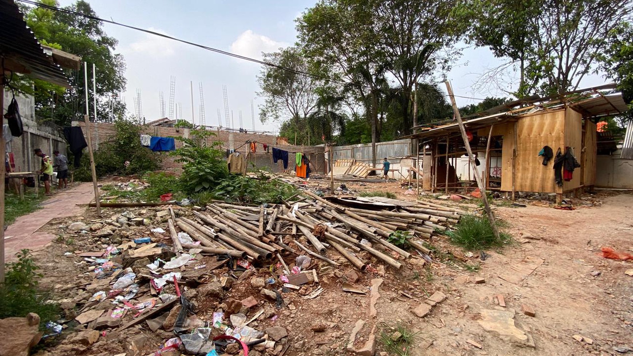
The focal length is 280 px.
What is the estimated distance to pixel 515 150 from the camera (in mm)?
9492

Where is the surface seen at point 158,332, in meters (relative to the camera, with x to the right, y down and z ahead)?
(-1.44, 1.40, 2.52)

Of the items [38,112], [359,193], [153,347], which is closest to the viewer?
[153,347]

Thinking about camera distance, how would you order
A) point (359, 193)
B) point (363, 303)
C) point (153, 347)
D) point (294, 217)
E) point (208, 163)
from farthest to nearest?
point (359, 193)
point (208, 163)
point (294, 217)
point (363, 303)
point (153, 347)

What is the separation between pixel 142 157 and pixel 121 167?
1.13 metres

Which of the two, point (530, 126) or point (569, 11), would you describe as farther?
point (569, 11)

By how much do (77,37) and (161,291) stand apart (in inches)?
1080

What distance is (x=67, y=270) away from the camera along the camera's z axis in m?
3.51

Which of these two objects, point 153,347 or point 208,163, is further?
point 208,163

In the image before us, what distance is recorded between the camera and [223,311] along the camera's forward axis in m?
2.90

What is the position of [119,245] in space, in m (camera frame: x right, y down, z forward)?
(-3.16, 1.09, 4.47)

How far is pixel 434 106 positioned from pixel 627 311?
17.2 m

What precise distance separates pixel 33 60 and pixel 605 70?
1785 cm

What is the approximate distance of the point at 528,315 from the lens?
301 centimetres

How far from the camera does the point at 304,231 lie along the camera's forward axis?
4.88m

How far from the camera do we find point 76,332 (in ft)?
7.92

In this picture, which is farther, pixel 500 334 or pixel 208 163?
pixel 208 163

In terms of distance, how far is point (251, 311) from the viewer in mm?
2959

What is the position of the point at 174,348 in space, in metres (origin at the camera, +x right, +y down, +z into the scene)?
(-1.20, 1.44, 2.35)

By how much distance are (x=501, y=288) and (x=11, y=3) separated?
592cm

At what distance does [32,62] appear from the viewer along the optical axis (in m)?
2.77

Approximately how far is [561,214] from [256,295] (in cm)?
821

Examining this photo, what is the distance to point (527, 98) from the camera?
9.15 meters
